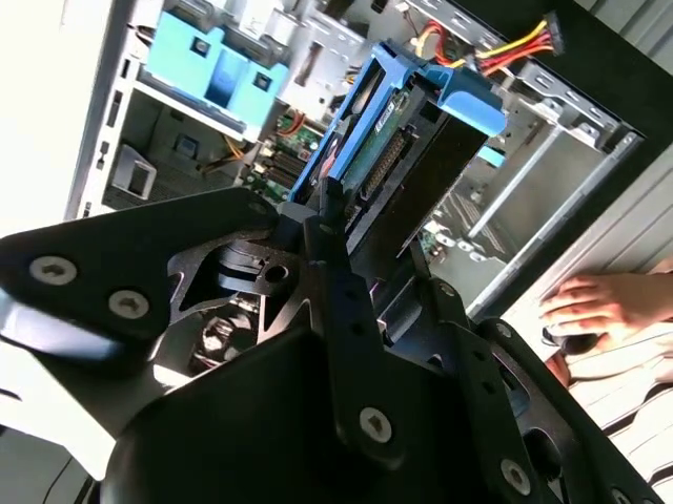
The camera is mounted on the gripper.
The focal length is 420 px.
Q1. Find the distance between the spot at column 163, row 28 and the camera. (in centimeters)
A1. approx. 25.1 cm

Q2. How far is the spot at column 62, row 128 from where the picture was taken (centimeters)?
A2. approx. 45.6 cm

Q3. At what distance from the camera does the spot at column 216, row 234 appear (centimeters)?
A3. approx. 9.5 cm

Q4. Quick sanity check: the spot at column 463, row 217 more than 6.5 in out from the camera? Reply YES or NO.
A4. YES

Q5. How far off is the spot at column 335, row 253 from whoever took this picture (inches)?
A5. approx. 4.4 in

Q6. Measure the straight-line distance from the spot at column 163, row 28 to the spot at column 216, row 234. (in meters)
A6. approx. 0.218 m

